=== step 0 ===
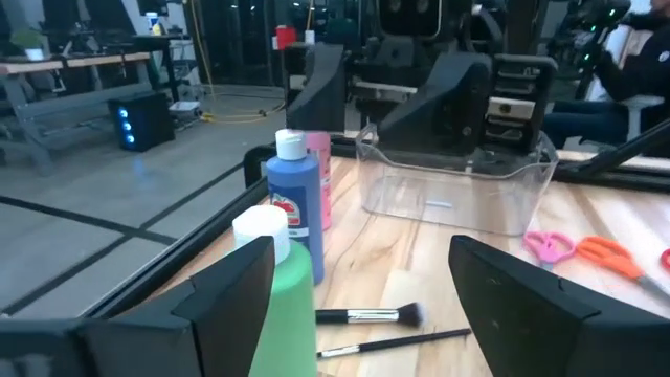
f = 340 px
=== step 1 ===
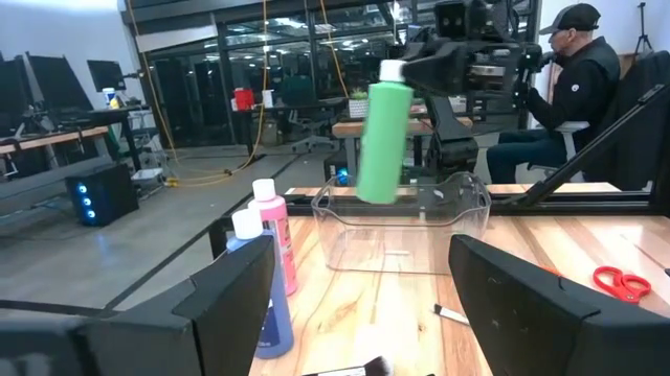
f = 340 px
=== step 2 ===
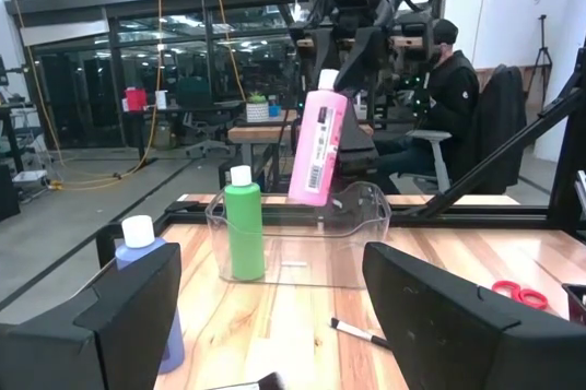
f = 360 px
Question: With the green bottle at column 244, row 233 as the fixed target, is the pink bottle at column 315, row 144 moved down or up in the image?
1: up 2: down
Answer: 2

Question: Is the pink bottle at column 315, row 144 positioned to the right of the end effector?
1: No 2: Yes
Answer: 2

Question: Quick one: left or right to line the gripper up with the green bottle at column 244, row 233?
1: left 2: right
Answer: 1

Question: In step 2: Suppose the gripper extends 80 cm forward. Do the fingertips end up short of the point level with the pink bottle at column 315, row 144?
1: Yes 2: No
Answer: 2

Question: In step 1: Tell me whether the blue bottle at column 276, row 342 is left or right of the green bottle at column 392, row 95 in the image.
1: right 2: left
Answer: 2

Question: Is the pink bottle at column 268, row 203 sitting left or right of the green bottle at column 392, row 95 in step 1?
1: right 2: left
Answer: 2

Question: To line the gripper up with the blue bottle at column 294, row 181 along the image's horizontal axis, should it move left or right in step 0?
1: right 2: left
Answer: 2

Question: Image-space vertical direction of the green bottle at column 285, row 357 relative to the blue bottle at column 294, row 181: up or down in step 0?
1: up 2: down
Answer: 2

